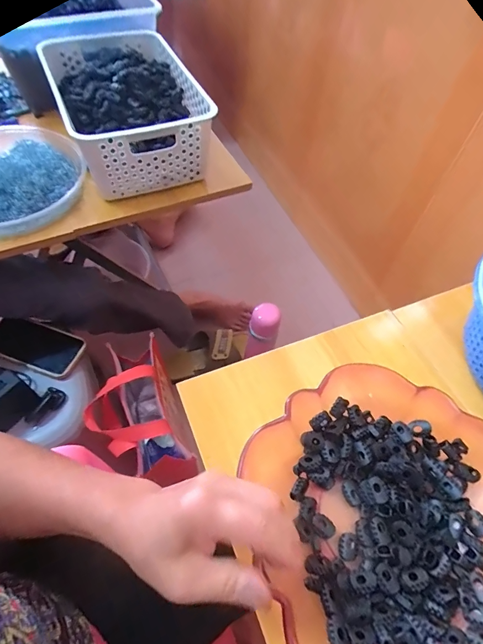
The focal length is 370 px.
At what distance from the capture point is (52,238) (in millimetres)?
521

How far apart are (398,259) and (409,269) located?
3.6cm

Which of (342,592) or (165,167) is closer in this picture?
(342,592)

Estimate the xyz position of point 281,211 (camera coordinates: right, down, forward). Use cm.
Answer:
(13.4, -37.0, 122.4)

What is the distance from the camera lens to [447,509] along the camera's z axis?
13.37 inches

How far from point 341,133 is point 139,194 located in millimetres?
695

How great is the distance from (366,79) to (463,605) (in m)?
0.978

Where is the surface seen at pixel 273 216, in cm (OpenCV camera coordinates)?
(10.6, -35.2, 122.7)

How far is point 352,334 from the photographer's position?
46.0 centimetres

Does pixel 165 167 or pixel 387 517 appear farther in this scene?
pixel 165 167

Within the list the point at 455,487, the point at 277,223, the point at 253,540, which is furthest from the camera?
the point at 277,223

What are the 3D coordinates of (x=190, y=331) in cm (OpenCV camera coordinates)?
(-12.6, 2.3, 90.7)

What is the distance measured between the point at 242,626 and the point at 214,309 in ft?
2.182

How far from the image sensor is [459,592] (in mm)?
295

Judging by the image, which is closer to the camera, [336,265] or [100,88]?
[100,88]

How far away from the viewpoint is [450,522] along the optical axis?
33.7 centimetres

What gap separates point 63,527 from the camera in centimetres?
26.5

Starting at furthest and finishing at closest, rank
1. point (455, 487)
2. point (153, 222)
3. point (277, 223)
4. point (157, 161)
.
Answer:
point (277, 223) > point (153, 222) > point (157, 161) > point (455, 487)

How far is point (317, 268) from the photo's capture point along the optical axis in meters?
1.263

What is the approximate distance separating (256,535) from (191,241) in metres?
1.051

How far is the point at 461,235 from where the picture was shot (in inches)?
29.09

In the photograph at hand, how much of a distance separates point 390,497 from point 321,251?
3.394ft

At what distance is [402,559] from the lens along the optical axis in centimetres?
31.0
